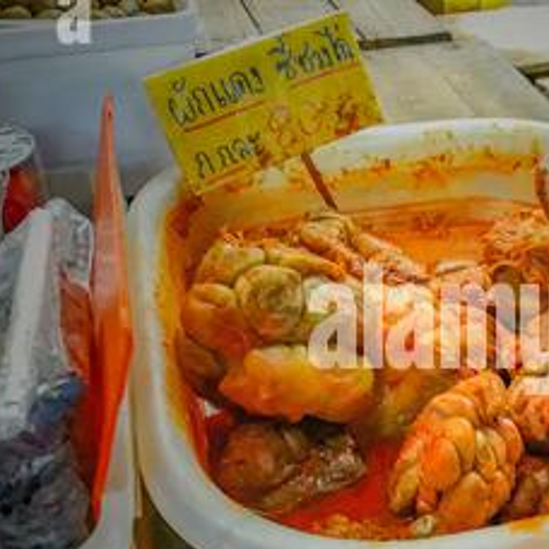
measured depth of the plastic bag at pixel <22, 398> - 0.666 meters
3D dist the plastic bag at pixel <22, 398> to the yellow sign at pixel <263, 102> - 0.295 meters
the yellow sign distance from viewpoint - 0.891 meters
